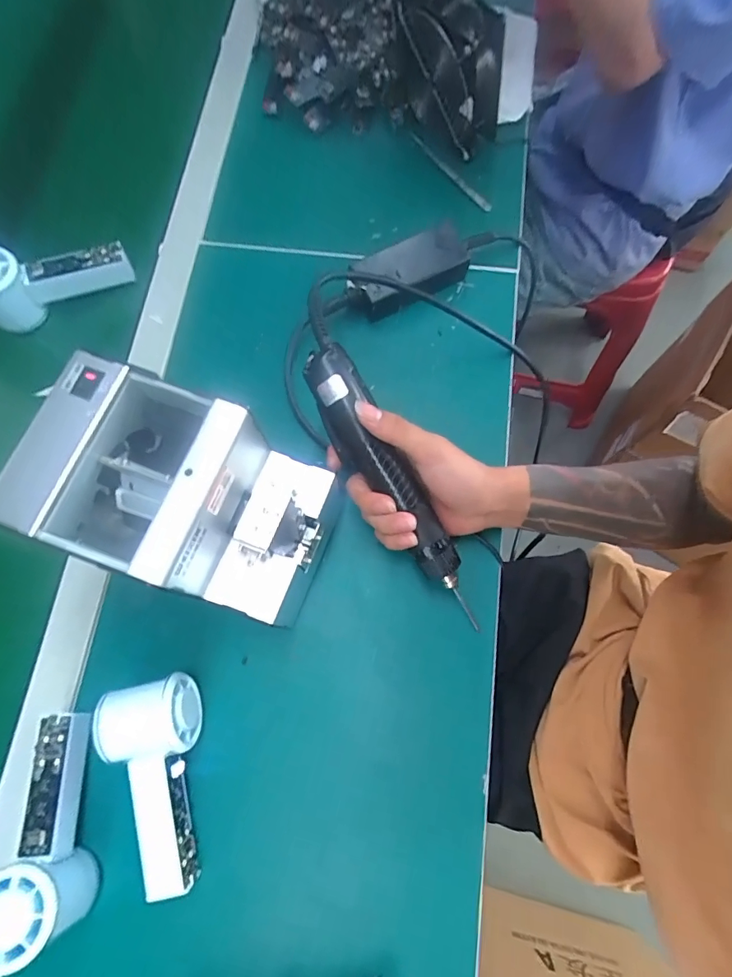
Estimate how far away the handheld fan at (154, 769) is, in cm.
35.6
